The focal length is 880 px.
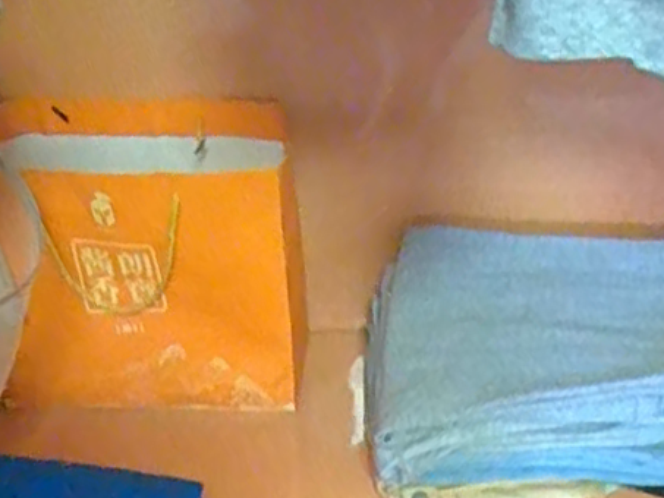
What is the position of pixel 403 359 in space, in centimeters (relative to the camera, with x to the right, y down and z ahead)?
(6.7, 10.3, 81.9)

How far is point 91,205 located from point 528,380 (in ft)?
1.380

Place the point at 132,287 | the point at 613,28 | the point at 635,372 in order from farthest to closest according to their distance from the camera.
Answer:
1. the point at 132,287
2. the point at 635,372
3. the point at 613,28

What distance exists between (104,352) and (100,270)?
4.07 inches

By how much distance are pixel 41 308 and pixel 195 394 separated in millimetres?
182

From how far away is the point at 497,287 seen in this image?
876 mm

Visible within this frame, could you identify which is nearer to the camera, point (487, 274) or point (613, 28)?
point (613, 28)

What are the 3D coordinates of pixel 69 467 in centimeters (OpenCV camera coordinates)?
(-26.7, 22.3, 86.8)

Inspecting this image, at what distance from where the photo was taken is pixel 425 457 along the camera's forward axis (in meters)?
0.778

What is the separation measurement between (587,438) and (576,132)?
343 millimetres

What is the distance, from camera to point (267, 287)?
2.777 ft

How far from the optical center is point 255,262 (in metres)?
0.832

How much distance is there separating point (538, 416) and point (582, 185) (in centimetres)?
30.9

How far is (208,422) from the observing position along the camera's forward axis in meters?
0.924

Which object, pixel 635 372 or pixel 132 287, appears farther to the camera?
pixel 132 287

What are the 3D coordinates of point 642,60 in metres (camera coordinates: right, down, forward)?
(0.108, -0.065, 0.317)

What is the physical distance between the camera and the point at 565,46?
311 mm

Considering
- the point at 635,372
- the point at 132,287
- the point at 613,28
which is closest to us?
the point at 613,28

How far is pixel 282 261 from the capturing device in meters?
0.835

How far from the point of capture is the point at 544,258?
35.75 inches

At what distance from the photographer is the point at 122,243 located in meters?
0.818

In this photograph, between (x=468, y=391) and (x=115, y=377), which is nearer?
(x=468, y=391)

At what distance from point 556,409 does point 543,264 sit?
18.5cm
